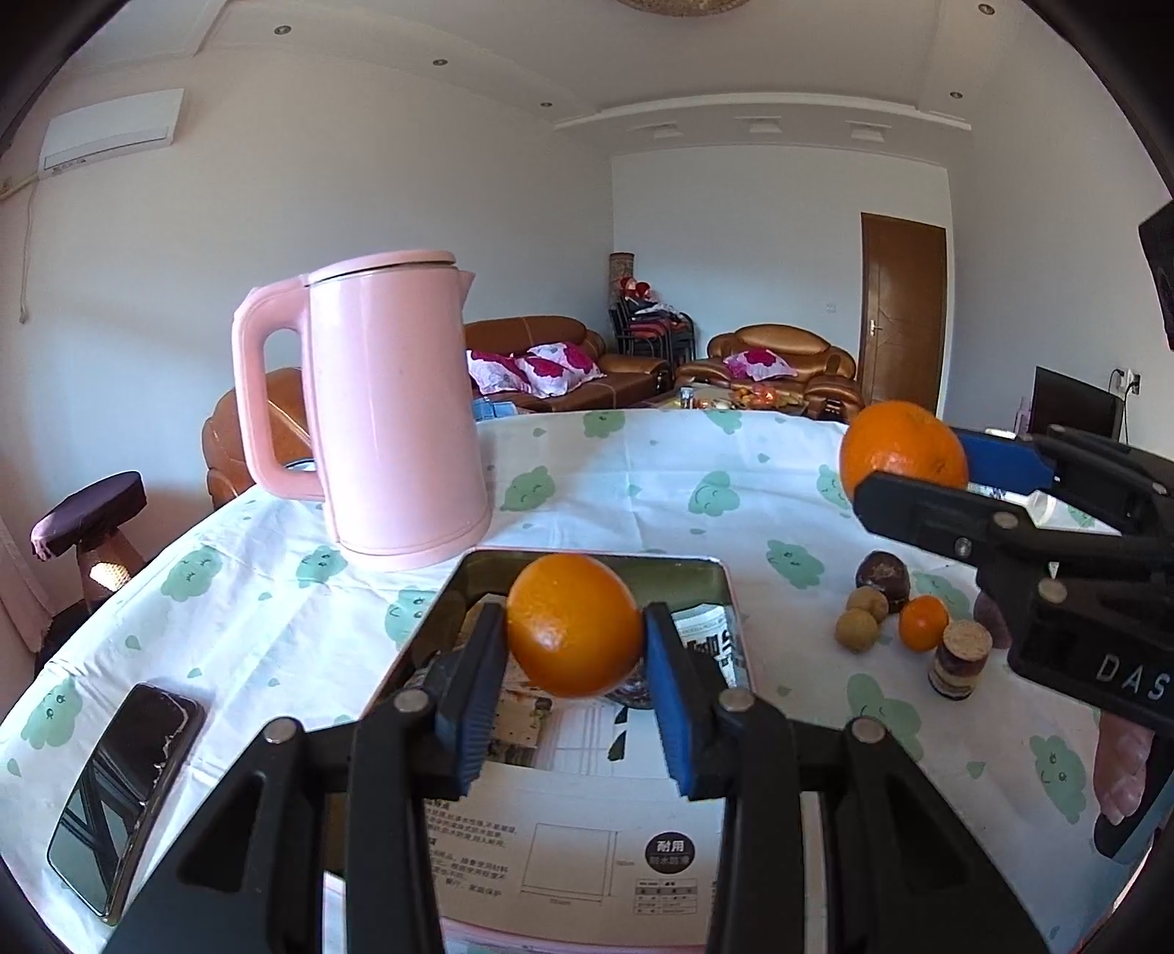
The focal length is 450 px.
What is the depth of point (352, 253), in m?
2.063
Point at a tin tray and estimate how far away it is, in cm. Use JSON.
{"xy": [724, 588], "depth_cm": 22.2}
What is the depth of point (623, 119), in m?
2.894
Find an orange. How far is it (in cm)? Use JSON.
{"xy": [573, 633], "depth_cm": 10.2}
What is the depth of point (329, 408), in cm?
27.3
